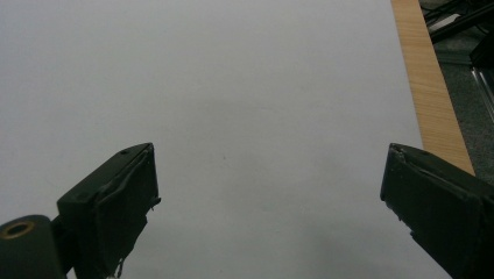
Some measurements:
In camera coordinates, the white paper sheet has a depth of 16.4 centimeters.
